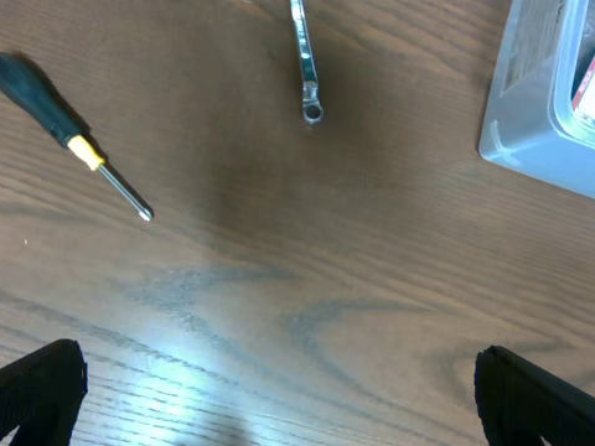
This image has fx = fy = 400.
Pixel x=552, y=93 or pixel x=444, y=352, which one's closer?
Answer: pixel x=552, y=93
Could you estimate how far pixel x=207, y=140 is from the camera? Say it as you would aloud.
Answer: eleven inches
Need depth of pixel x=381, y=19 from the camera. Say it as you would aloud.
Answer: twelve inches
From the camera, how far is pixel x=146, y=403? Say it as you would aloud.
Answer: ten inches
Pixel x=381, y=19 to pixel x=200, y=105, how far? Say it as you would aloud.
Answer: six inches
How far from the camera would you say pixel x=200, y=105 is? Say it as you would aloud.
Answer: eleven inches
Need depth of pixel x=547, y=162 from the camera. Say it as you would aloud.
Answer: eleven inches
